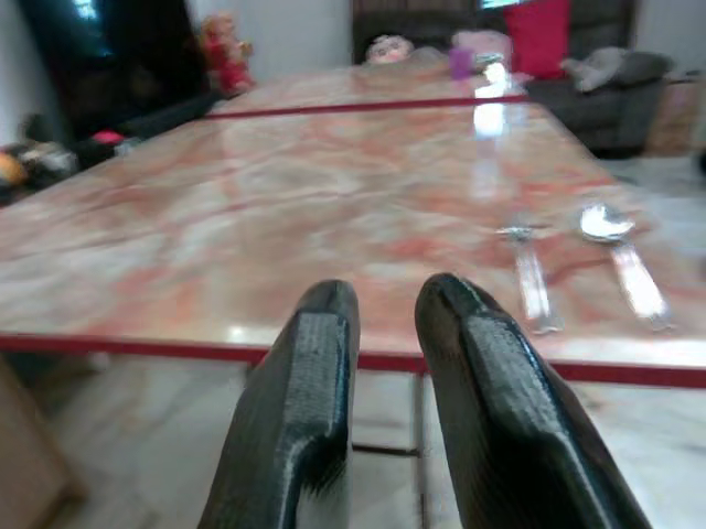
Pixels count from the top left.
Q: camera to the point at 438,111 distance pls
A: The camera is 990 millimetres from the point at 438,111.
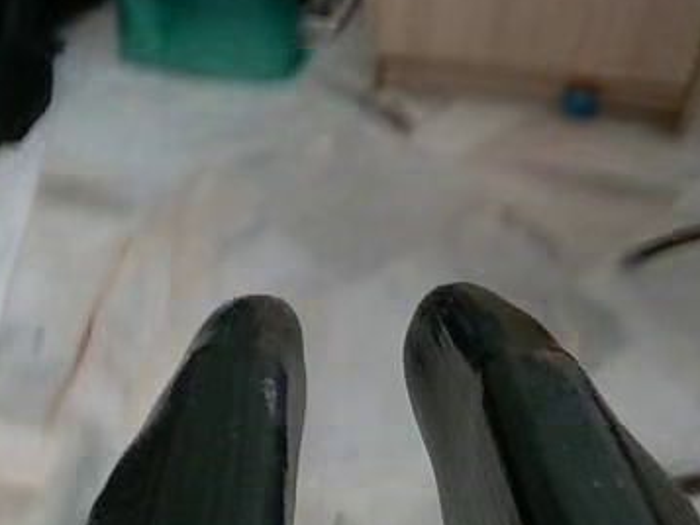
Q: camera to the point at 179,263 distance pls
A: The camera is 1190 millimetres from the point at 179,263.
